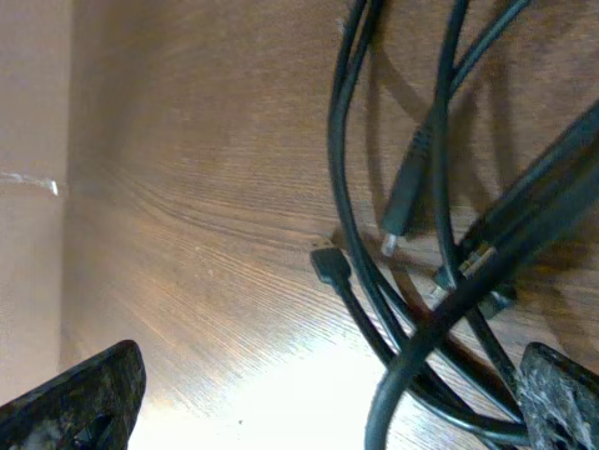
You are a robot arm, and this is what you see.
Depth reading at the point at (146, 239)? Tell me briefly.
I'd estimate 39.8 centimetres.
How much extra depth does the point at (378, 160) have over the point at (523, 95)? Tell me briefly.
4.9 centimetres farther.
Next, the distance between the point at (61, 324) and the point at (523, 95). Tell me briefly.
The distance is about 72.0 centimetres.
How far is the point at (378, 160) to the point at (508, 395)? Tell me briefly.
approx 10.9 centimetres
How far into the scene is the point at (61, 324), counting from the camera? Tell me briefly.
Roughly 66.2 centimetres.
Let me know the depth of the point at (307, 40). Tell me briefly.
Roughly 22.4 centimetres from the viewpoint.
